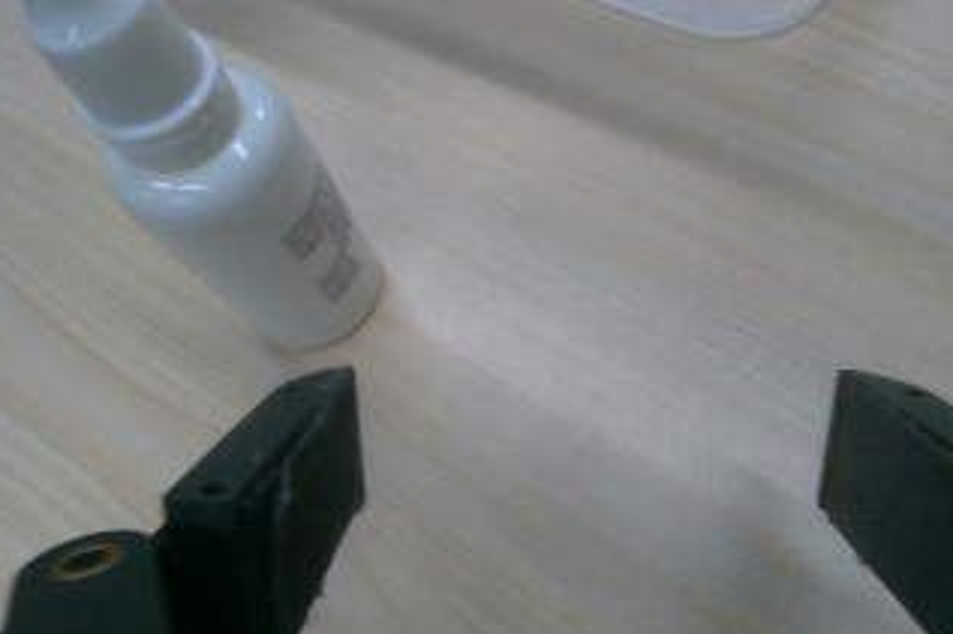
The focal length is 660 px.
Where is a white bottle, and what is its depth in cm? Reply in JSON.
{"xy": [220, 178], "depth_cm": 9.5}
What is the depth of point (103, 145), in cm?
17.1
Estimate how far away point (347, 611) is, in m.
0.121
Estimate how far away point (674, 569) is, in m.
0.120
